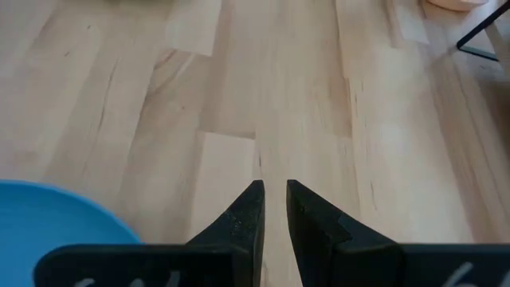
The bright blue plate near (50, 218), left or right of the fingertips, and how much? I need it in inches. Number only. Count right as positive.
-5.0
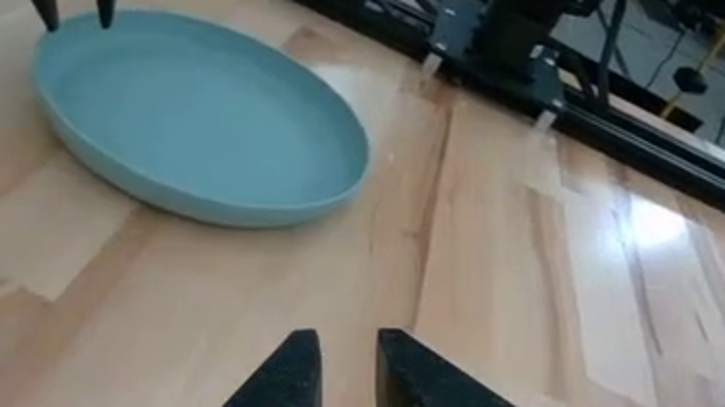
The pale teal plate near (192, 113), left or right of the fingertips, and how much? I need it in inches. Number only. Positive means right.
-2.7
